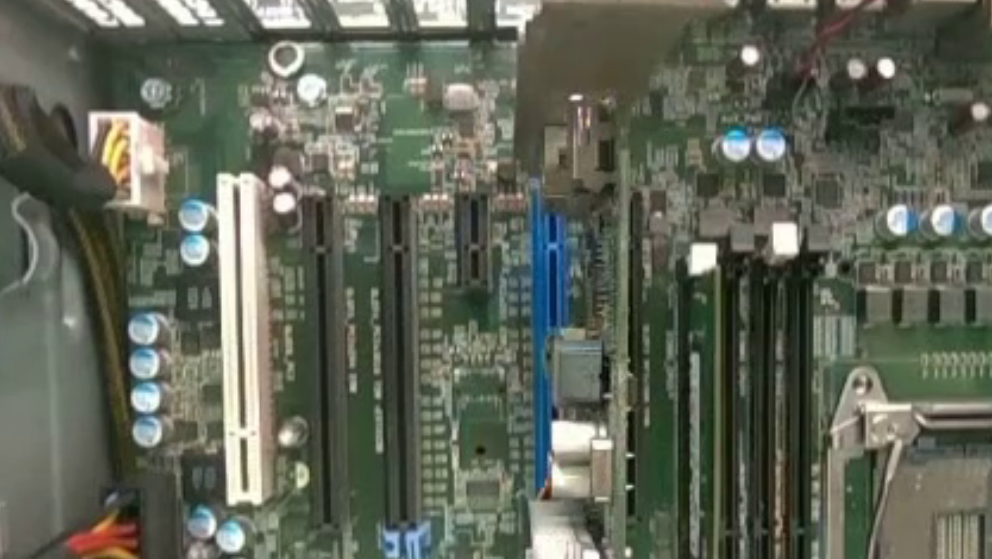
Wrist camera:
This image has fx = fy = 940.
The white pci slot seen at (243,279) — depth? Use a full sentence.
The camera sees the white pci slot seen at (243,279) at a depth of 245 mm.
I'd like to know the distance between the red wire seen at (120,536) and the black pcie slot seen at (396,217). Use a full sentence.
The distance of the red wire seen at (120,536) from the black pcie slot seen at (396,217) is about 106 mm.
